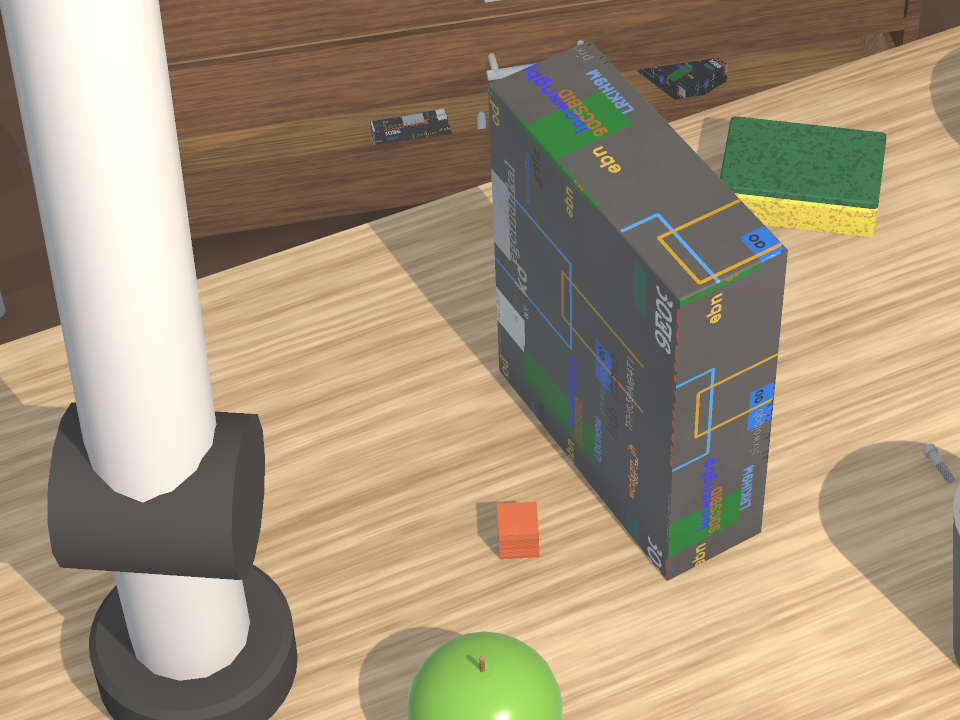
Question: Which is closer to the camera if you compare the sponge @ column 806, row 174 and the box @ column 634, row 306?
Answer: The box.

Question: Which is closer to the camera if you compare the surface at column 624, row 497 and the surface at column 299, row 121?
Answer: The surface at column 624, row 497.

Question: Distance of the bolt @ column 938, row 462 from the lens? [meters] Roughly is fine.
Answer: 1.3 meters.

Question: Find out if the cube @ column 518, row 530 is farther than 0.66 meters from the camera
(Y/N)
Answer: Y.

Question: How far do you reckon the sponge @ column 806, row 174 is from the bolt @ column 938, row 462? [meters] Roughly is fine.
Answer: 0.2 meters.

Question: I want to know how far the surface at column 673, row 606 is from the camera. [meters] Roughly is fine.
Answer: 1.2 meters.

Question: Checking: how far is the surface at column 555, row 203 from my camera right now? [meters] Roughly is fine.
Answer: 1.2 meters.

